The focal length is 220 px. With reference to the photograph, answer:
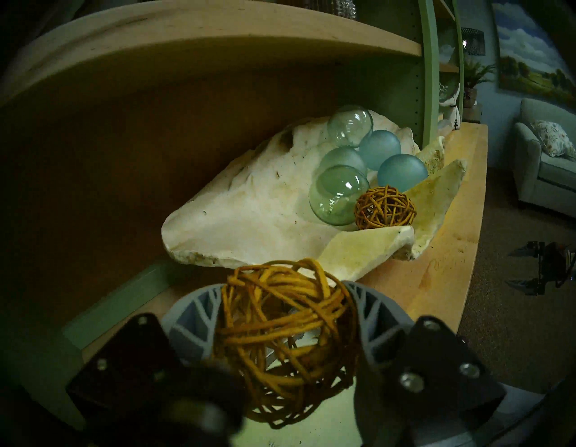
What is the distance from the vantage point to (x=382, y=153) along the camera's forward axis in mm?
464

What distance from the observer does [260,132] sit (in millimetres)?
500

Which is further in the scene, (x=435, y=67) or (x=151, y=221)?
(x=435, y=67)

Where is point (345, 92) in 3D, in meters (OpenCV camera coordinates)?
(0.179, -0.409, 0.641)

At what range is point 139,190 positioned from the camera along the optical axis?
35.2 centimetres

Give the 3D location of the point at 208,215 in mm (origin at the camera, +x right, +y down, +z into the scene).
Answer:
(-110, -13, 301)

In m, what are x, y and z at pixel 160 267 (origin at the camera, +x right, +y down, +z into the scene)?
(-0.240, 0.080, 0.394)

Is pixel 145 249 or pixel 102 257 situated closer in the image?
pixel 102 257

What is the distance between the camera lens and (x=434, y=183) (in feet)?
0.94

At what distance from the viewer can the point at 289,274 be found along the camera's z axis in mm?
114

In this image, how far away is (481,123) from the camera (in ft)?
6.57

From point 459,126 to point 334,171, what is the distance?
3.663 ft

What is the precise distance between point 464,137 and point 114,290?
133.6 centimetres

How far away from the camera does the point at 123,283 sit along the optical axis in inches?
14.25

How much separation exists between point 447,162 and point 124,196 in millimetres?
887

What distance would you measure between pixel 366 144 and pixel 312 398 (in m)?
0.49

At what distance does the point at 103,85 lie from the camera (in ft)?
0.52

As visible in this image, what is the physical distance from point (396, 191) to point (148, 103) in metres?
0.41

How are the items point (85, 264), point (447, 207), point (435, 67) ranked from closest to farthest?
point (447, 207) → point (85, 264) → point (435, 67)

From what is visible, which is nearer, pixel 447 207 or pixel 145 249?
pixel 447 207

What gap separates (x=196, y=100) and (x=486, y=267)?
65.65 inches

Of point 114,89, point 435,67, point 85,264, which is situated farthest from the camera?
point 435,67

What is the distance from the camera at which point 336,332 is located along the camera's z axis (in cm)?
9.2
